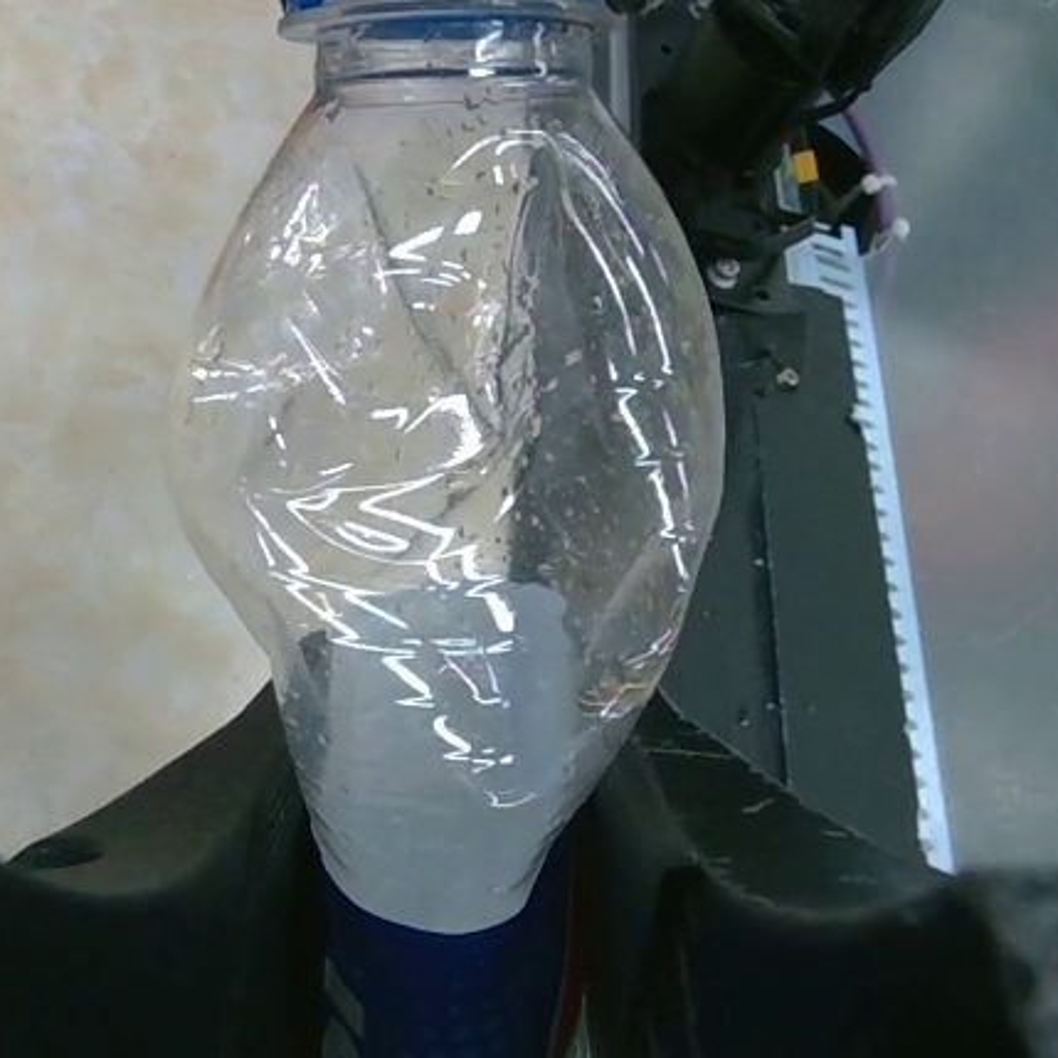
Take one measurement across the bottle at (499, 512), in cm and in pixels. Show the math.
True span ≈ 4.7 cm
Edges: (181, 512), (713, 512)
Apparent span = 713 − 181 = 532 px
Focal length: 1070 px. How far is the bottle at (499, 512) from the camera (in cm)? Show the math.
Distance = focal length × true span ÷ apparent span = 1070 × 4.7 ÷ 532 = 9.5 cm
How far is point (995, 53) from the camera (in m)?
0.640
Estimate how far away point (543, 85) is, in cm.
9.2
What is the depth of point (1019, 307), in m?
0.530
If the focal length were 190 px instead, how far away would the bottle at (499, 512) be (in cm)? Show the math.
Distance = focal length × true span ÷ apparent span = 190 × 4.7 ÷ 532 = 1.7 cm
